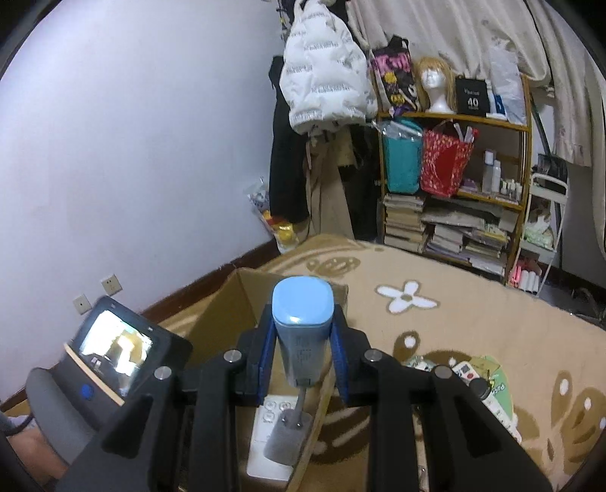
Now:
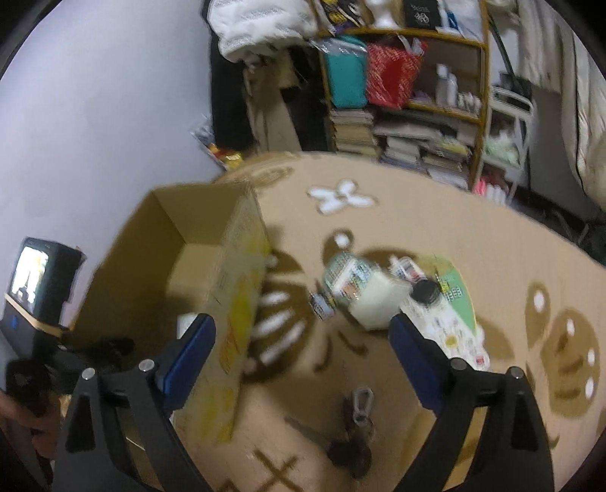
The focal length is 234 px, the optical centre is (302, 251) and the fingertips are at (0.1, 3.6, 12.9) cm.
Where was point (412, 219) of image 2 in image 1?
[467, 322]
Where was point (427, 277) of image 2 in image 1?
[479, 376]
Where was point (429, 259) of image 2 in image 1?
[481, 359]
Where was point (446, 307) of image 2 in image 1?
[492, 400]
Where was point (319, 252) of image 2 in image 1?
[391, 352]
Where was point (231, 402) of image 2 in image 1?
[301, 479]
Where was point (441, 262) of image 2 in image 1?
[490, 361]
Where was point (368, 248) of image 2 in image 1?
[432, 351]
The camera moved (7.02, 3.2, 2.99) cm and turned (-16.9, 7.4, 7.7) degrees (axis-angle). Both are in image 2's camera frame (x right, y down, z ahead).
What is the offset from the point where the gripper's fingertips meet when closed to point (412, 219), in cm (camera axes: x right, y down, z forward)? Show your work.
In image 1: (467, 322)
Lens distortion: too large to triangulate
Depth by eye ≈ 30.7 cm
Right of the camera ≈ 15.7 cm
Down from the camera ≈ -4.5 cm
Offset = (right, down, depth) - fingertips = (15.7, -4.5, 30.7) - (0.1, 3.6, 12.9) = (15.6, -8.1, 17.8) cm
If I closed now, would that point be between the fingertips? no
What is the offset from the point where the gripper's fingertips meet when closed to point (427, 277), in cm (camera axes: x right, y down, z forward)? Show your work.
In image 1: (479, 376)
Lens distortion: too large to triangulate
Depth by eye ≈ 22.0 cm
Right of the camera ≈ 13.0 cm
Down from the camera ≈ 2.7 cm
Offset = (right, down, depth) - fingertips = (13.0, 2.7, 22.0) - (0.1, 3.6, 12.9) = (12.9, -0.9, 9.1) cm
If I closed now, would that point be between the fingertips? no
